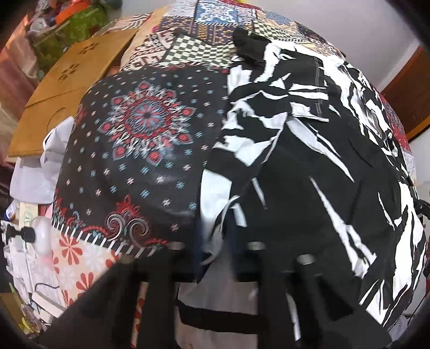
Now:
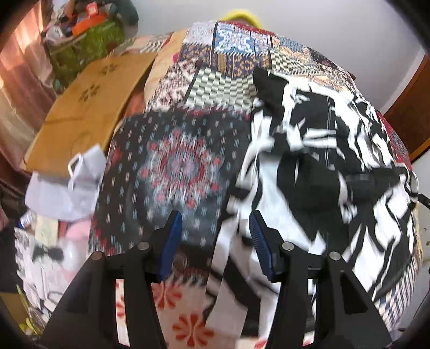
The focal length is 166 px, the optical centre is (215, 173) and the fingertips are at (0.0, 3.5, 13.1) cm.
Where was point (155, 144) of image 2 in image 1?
[120, 99]
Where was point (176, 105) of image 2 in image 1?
[149, 65]
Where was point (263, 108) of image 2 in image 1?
[242, 63]
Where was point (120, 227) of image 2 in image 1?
[78, 191]
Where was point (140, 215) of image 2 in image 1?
[98, 174]
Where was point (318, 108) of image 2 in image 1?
[304, 65]
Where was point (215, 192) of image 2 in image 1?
[184, 141]
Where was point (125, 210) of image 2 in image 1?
[84, 171]
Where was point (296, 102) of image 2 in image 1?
[280, 59]
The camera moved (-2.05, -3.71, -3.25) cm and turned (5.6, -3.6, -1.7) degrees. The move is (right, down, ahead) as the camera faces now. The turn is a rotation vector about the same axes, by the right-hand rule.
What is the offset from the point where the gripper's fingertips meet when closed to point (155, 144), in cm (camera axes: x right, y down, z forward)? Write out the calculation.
Same point in image 1: (120, 99)
Lens distortion: too large to triangulate
Depth ≈ 20.3 cm
Right of the camera ≈ -7.8 cm
Down from the camera ≈ -3.8 cm
Offset = (right, down, depth) - fingertips = (-7.8, -3.8, 20.3) - (0.0, 3.5, 13.1) = (-7.8, -7.3, 7.2) cm
Between the fingers? no
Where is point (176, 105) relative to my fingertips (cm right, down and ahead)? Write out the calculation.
Same point in image 1: (149, 65)
Lens distortion: too large to triangulate
Depth ≈ 26.5 cm
Right of the camera ≈ -6.8 cm
Down from the camera ≈ -11.8 cm
Offset = (right, down, depth) - fingertips = (-6.8, -11.8, 26.5) - (0.0, 3.5, 13.1) = (-6.8, -15.3, 13.4) cm
Between the fingers? no
